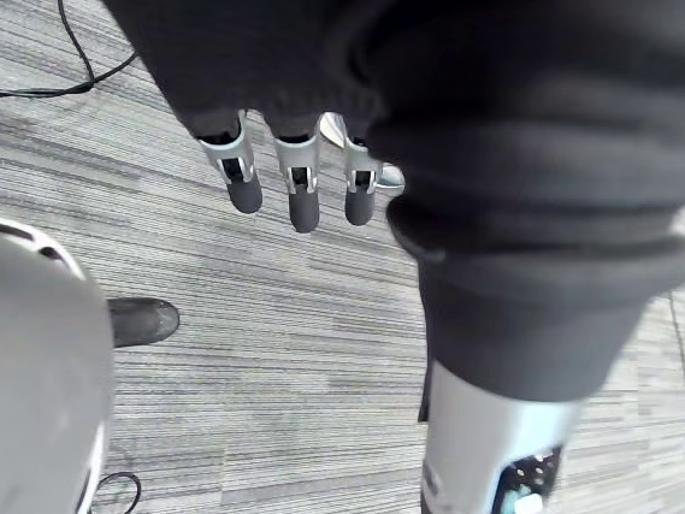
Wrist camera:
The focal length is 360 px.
Seen from the camera, the point at (219, 244) lies at a depth of 611 mm.
The camera's distance to the point at (509, 432) comes out to 72 mm.
Between the point at (595, 445) and the point at (33, 377), the distance is 1454 mm.
Looking at the point at (33, 377) and the point at (595, 445), the camera sits closer to the point at (33, 377).
